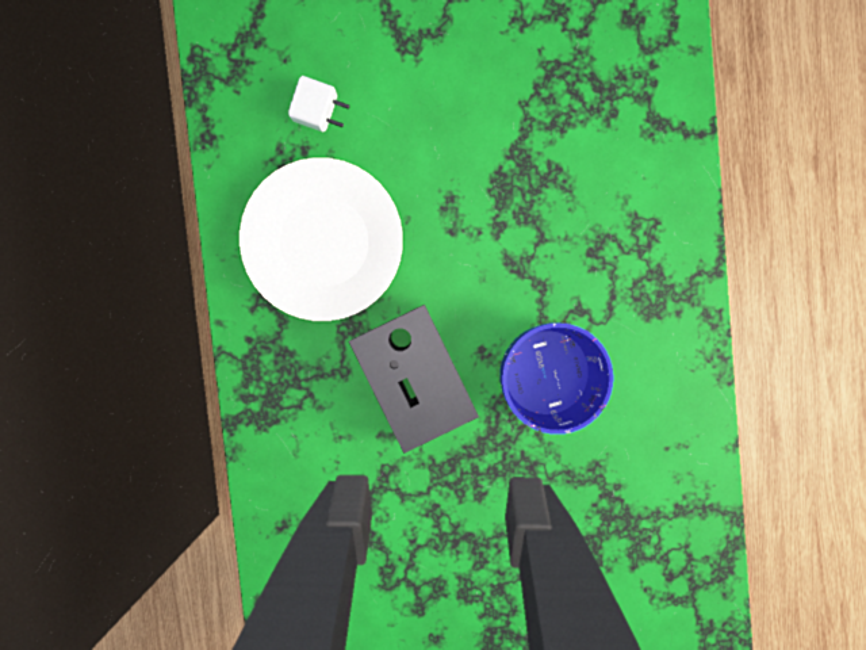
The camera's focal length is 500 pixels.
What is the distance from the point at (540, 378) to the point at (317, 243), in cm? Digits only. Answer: 27
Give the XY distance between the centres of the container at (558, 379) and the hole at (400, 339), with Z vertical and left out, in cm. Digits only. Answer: 15
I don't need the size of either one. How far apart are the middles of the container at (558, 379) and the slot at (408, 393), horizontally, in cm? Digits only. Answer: 14
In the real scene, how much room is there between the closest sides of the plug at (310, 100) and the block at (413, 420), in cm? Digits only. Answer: 19
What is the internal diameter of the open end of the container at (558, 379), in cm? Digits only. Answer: 10
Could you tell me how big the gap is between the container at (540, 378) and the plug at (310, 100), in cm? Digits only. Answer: 27
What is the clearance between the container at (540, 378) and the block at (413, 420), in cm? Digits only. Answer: 3
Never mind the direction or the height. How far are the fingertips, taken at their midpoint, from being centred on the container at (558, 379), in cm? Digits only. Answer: 13
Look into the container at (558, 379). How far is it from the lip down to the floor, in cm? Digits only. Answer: 4
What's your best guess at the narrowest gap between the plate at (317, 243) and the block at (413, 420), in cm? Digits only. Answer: 2
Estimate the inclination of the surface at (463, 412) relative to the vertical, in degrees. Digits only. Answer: 90
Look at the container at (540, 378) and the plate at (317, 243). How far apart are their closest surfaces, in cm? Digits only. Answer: 13
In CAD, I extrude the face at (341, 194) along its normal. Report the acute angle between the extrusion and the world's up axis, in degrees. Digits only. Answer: 25
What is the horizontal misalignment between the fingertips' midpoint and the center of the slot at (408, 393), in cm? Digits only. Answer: 4
